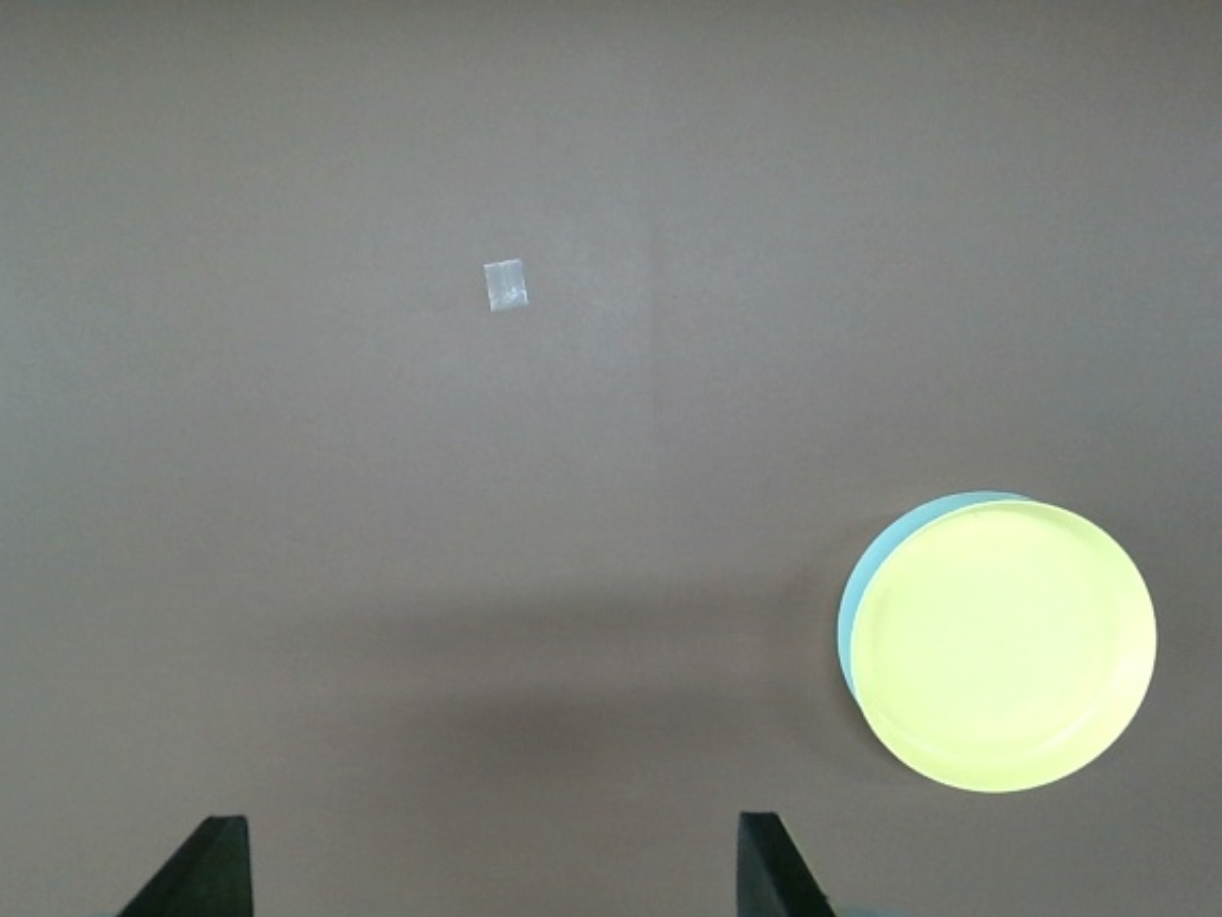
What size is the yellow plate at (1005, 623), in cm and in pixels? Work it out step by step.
Physical span ≈ 18.0 cm
Opposite edges: (851, 646), (1154, 646)
Span in the image = 1154 - 851 = 303 px
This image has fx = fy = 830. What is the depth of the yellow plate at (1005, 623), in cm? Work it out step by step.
Depth = focal length · physical span / span in the image = 830 · 18.0 / 303 = 49.3 cm
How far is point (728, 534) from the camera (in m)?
0.536
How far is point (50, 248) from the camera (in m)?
0.531
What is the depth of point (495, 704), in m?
0.558
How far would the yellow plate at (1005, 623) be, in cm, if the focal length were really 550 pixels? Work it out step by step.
Depth = focal length · physical span / span in the image = 550 · 18.0 / 303 = 32.7 cm
